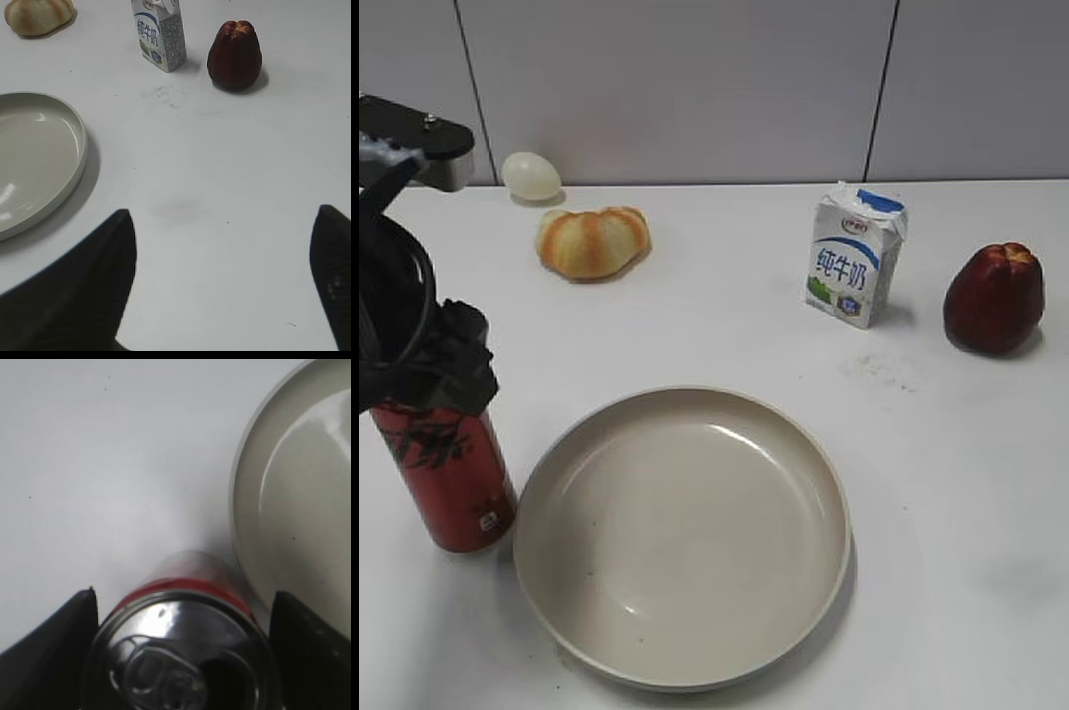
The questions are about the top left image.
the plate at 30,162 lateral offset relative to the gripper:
left: 223 mm
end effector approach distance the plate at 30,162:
294 mm
